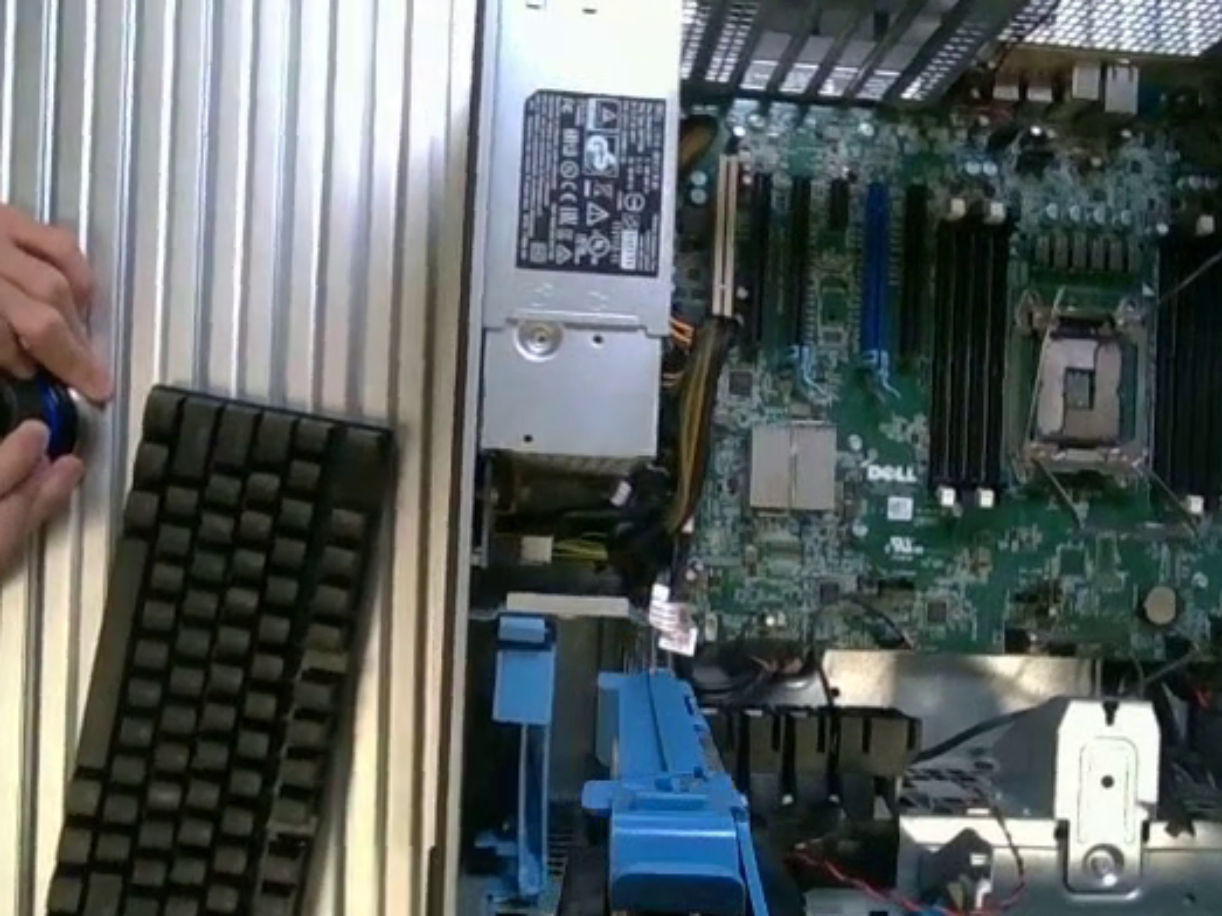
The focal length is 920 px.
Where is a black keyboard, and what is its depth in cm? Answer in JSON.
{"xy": [230, 648], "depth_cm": 44.8}
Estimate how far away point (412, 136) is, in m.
0.489
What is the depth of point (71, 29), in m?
0.480
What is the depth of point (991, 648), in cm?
48.9
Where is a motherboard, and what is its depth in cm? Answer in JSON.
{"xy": [970, 452], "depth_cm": 48.5}
